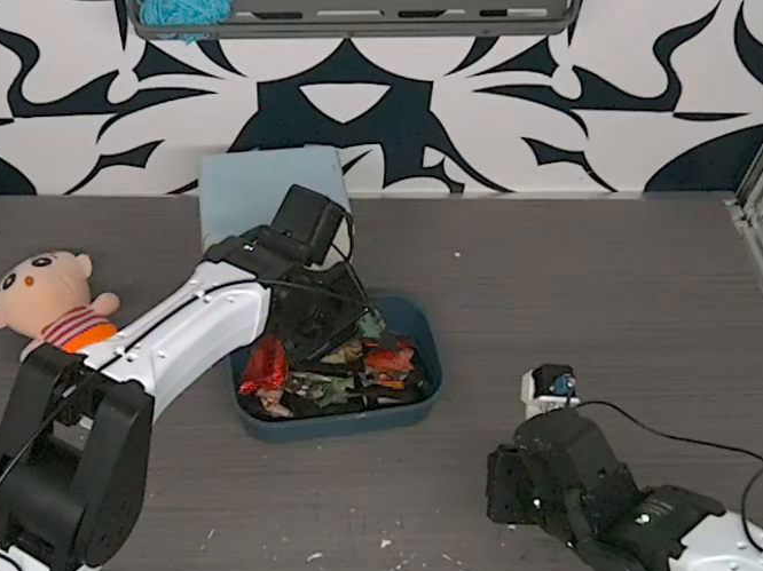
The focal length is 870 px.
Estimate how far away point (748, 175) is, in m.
1.238
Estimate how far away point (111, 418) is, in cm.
54.0
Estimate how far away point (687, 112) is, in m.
1.173
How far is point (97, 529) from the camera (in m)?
0.546
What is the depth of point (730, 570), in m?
0.562
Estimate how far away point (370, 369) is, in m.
0.993
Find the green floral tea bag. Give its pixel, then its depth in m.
(344, 390), 0.969 m
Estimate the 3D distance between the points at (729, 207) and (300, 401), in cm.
71.2
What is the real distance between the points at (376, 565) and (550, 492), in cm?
27.0
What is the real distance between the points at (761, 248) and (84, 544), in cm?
106.7
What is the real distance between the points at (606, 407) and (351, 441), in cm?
30.9
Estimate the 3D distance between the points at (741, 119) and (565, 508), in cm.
75.1
